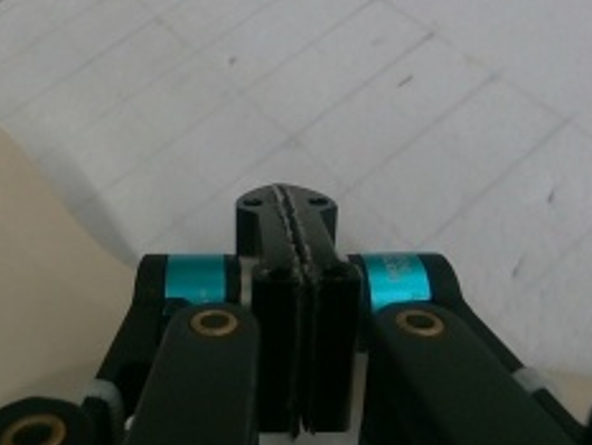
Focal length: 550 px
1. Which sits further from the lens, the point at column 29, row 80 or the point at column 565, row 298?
the point at column 29, row 80
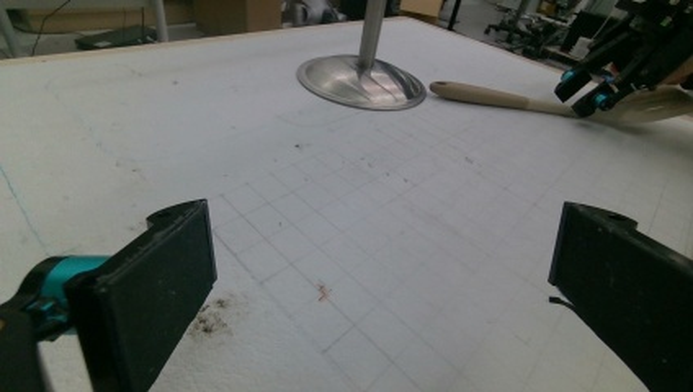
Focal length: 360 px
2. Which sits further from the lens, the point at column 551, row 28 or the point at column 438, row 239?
the point at column 551, row 28
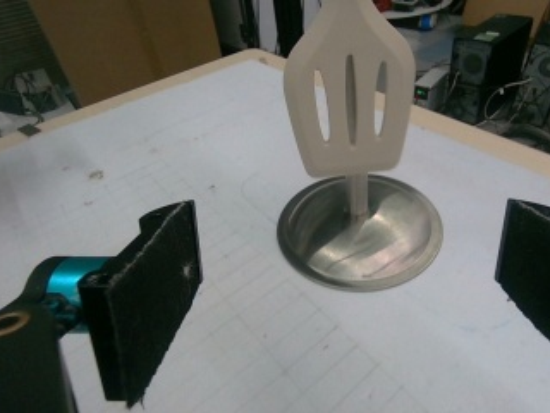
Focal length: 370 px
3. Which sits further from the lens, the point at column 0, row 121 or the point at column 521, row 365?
the point at column 0, row 121
